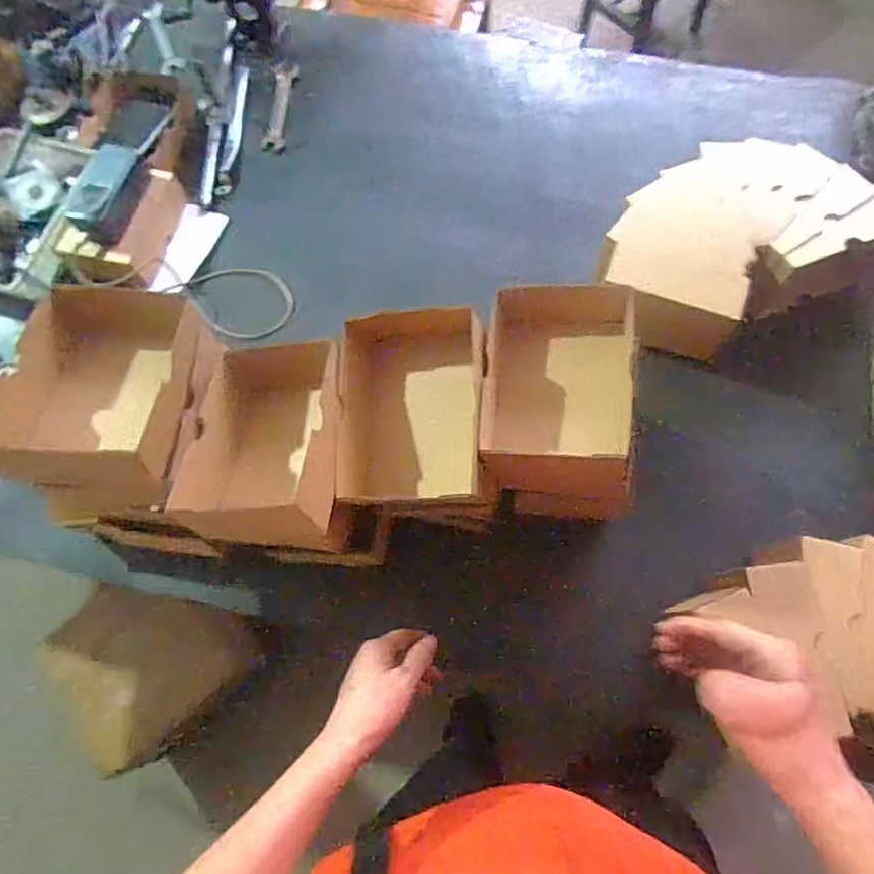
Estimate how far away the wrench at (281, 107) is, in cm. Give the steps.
Opposite edges: (287, 61), (273, 154)
Actual size across the line of sight ≈ 15.0 cm
Apparent size = √((287 - 273)² + (154 - 61)²) = 94 px
Focal length ≈ 600 px
Distance = focal length · actual size / apparent size = 600 · 15.0 / 94 = 95.7 cm
